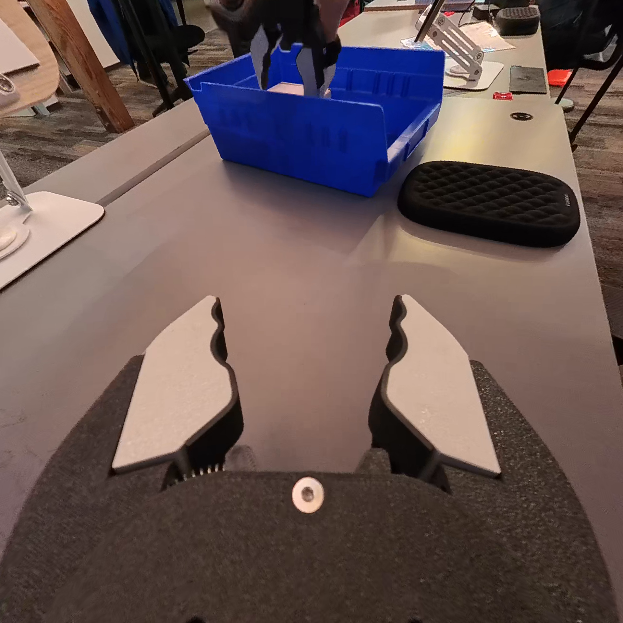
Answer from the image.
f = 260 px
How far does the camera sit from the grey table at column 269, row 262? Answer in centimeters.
28.2

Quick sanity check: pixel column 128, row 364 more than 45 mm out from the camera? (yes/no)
yes

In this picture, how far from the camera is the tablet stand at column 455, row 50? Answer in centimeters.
61.8

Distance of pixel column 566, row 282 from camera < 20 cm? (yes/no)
no

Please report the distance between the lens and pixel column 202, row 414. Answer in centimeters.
6.8

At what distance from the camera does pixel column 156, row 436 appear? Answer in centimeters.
6.2

